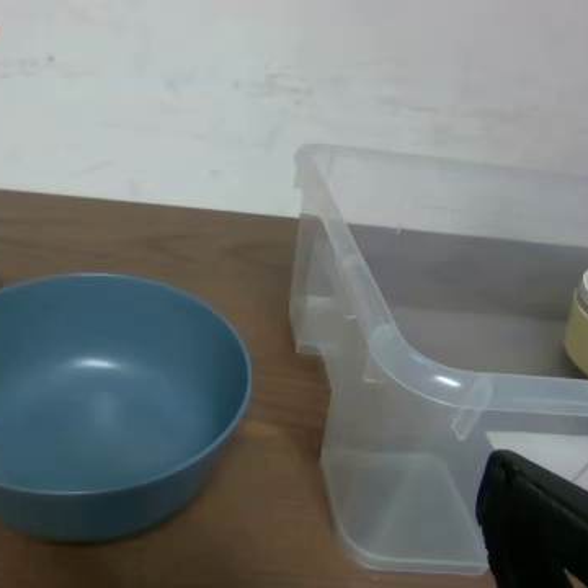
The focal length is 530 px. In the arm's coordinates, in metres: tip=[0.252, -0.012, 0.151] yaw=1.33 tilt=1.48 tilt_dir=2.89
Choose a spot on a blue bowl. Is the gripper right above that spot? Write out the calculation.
Blue bowl: pixel (79, 384)
Spot straight below the gripper: below the picture
Gap right in the picture: about -0.068 m
Gap up in the picture: about 0.197 m
Picture right, in the arm's axes = (cos(yaw), sin(yaw)) = (cos(1.33), sin(1.33)) = (0.238, 0.971)
Picture up, in the arm's axes = (-sin(yaw), cos(yaw)) = (-0.971, 0.238)
Move = gap right * picture right + gap up * picture up = -0.068 * (0.238, 0.971) + 0.197 * (-0.971, 0.238) = (-0.207, -0.019) m
Target = tip + move = (0.252, -0.012) + (-0.207, -0.019) = (0.045, -0.031) m
Length of the move = sqrt((-0.207)^2 + (-0.019)^2) = 0.208 m
Lined up (within 0.02 m)? 0.208 >= 0.02, so no
